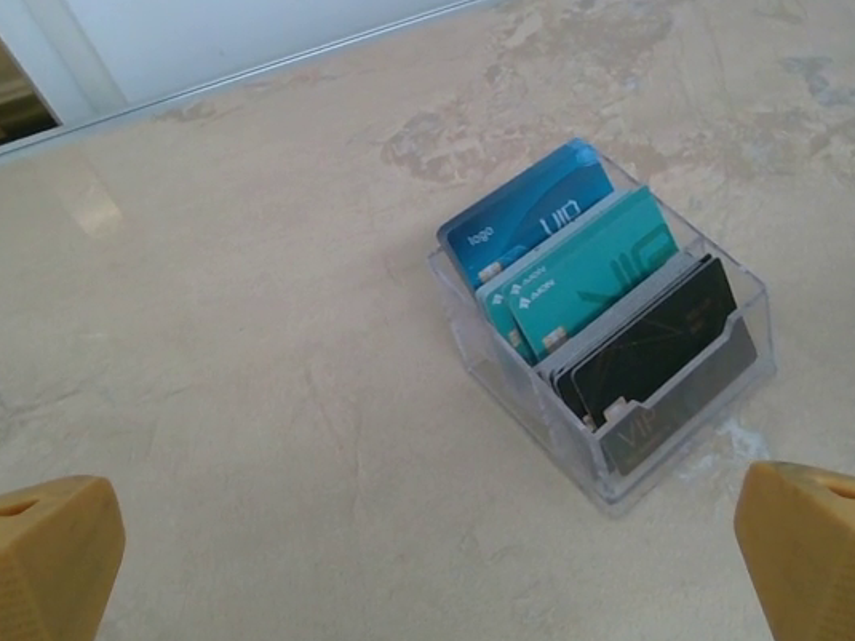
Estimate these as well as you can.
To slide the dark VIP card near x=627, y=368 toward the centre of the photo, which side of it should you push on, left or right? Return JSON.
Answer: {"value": "right"}
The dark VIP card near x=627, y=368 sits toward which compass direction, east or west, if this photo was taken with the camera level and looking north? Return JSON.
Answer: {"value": "east"}
